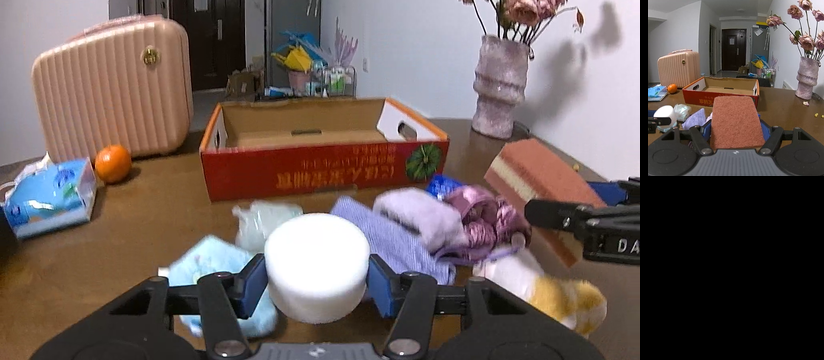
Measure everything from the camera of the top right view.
* **camera depth of the brown scouring sponge at pixel column 736, row 120:** 12 centimetres.
* **camera-nearest of point column 703, row 18 and point column 814, row 66:** Point column 814, row 66.
* **camera depth of point column 733, row 44:** 448 centimetres.
* **point column 783, row 19 depth:** 129 centimetres.
